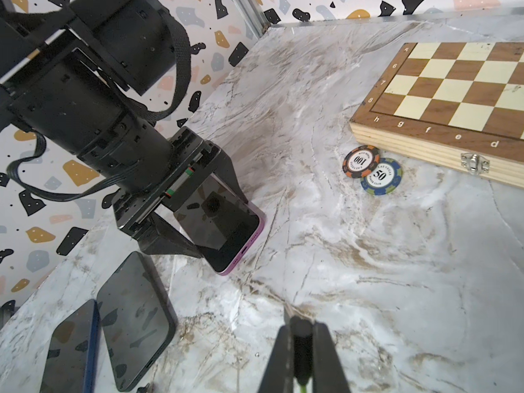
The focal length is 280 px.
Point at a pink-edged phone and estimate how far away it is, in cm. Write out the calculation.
Pixel: (226, 227)
Opposite edges: (189, 197), (247, 249)
Apparent size = sqrt((247 - 189)**2 + (249 - 197)**2) = 78 px
True size ~ 8.0 cm
Depth = focal length * true size / apparent size = 280 * 8.0 / 78 = 28.7 cm
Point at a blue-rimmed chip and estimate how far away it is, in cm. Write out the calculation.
Pixel: (381, 181)
Opposite edges: (369, 193), (398, 163)
Apparent size = sqrt((398 - 369)**2 + (193 - 163)**2) = 42 px
True size ~ 4.0 cm
Depth = focal length * true size / apparent size = 280 * 4.0 / 42 = 26.7 cm
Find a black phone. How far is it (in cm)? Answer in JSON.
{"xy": [65, 391], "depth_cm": 29.9}
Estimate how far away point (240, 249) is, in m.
0.298
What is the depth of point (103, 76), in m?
0.213
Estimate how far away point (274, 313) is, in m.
0.249
